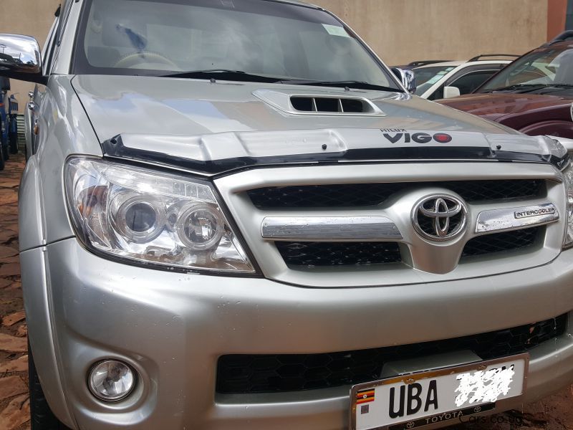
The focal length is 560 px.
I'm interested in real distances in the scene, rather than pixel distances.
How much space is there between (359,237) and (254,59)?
140 centimetres

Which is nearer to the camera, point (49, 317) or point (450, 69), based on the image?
point (49, 317)

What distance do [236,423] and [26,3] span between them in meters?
12.1

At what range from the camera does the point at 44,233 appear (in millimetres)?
1353

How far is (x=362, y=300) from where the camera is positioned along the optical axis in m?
1.29

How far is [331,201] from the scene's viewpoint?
1.39 meters

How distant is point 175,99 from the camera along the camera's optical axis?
1.78m

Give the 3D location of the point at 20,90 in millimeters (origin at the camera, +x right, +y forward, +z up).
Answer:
(-5481, 11484, 2560)

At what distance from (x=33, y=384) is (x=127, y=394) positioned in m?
0.40

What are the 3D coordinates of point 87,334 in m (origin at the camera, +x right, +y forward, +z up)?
(-0.43, 1.21, -0.26)

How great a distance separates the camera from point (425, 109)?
2172mm

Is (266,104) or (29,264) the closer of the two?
(29,264)

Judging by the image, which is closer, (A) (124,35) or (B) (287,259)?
(B) (287,259)

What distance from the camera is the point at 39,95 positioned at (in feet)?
8.96

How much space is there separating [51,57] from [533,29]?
13413 millimetres

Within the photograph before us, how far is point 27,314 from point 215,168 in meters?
0.59

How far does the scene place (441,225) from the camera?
1404 mm

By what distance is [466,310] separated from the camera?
54.9 inches

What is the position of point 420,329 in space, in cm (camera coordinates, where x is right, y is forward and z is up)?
(32, 135, -28)

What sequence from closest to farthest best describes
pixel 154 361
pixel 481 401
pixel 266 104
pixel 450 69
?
pixel 154 361, pixel 481 401, pixel 266 104, pixel 450 69

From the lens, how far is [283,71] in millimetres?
2504

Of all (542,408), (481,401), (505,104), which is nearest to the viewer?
(481,401)

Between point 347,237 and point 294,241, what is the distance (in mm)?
130
